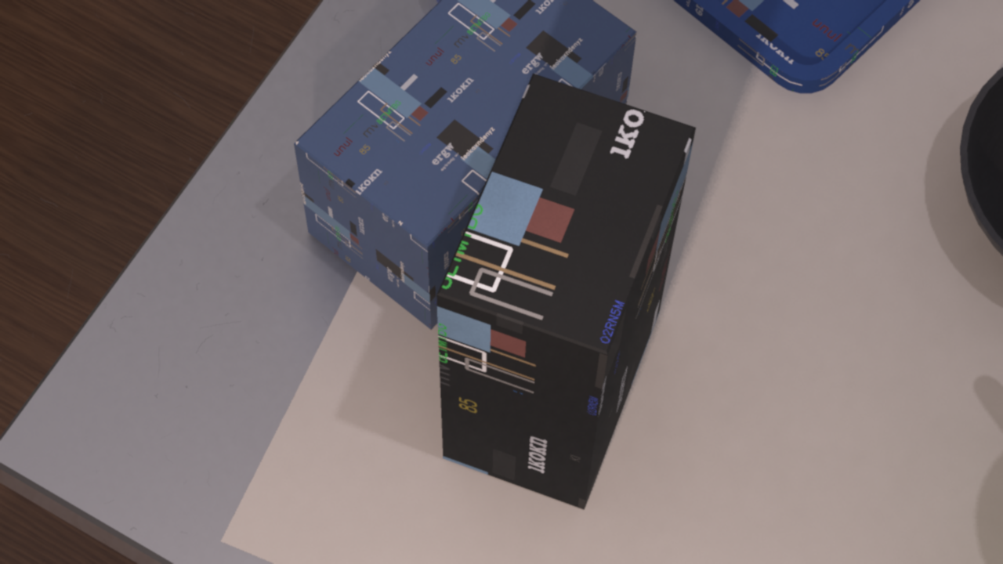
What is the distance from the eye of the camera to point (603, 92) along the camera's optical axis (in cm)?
83.6

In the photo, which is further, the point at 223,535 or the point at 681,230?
the point at 681,230

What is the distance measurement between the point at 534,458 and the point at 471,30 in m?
0.174

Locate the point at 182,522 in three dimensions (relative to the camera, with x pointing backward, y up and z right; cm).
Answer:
(-81.3, -9.5, -12.7)

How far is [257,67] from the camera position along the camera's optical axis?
187.3cm

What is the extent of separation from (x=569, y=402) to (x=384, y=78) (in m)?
0.166

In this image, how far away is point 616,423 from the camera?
82.7 centimetres

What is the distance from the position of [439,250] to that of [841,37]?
23.2cm

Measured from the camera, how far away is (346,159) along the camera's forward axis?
793mm

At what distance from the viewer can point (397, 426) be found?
831 millimetres

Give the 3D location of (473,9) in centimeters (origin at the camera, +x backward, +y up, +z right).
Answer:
(-82.3, 11.0, -1.1)

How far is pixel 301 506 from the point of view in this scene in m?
0.816

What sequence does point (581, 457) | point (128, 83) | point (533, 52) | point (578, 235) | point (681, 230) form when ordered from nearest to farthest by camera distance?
1. point (578, 235)
2. point (581, 457)
3. point (533, 52)
4. point (681, 230)
5. point (128, 83)

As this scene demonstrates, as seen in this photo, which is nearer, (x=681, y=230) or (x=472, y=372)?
(x=472, y=372)

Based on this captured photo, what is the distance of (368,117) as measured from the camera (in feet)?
2.629

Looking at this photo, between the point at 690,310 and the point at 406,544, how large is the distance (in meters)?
0.155

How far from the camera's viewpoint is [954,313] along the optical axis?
2.808ft
